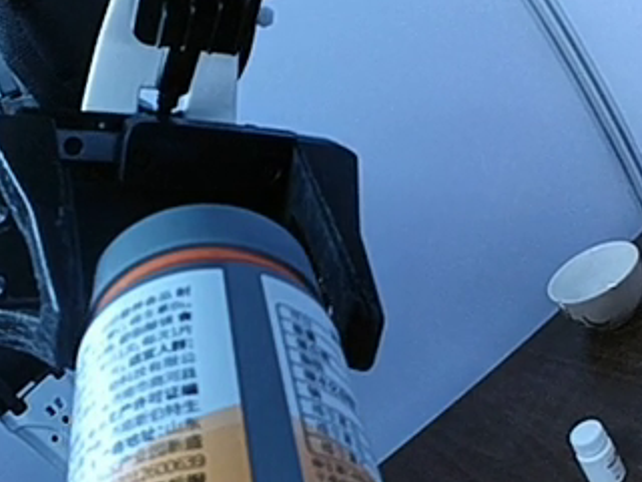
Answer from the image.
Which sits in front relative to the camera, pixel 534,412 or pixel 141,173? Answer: Pixel 141,173.
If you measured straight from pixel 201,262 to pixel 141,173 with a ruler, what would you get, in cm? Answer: 8.5 cm.
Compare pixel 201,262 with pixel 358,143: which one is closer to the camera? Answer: Pixel 201,262.
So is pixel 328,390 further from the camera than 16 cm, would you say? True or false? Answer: False.
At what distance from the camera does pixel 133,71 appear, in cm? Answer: 20.4 cm.
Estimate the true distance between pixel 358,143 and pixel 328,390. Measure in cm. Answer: 73.9 cm.
